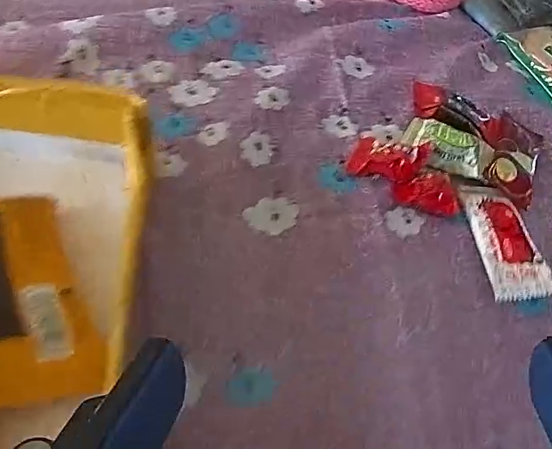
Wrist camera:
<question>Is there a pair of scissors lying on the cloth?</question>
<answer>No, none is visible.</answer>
<question>How far does the yellow tray at pixel x=132, y=172 lie from the point of view of this shot in centimetres? Format: JSON</question>
<answer>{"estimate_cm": 21.0}</answer>
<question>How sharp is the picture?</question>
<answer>The picture is fairly soft and grainy, with noticeable blur on the left side.</answer>
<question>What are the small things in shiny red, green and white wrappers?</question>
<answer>They look like individually wrapped sweets.</answer>
